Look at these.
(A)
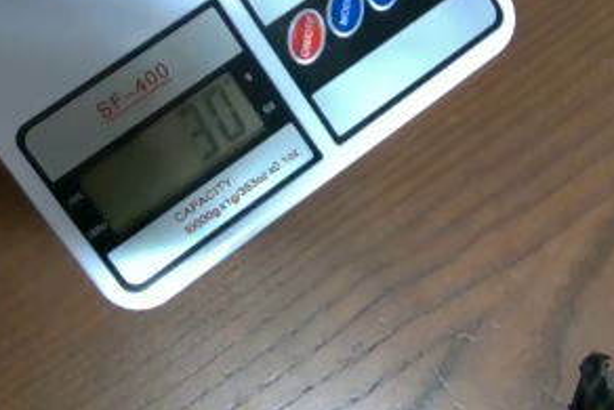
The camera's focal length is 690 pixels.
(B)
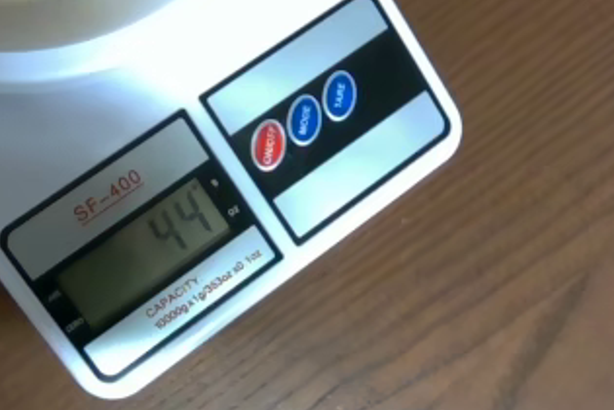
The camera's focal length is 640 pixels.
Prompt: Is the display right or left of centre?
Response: left

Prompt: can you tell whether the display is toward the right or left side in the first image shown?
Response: left

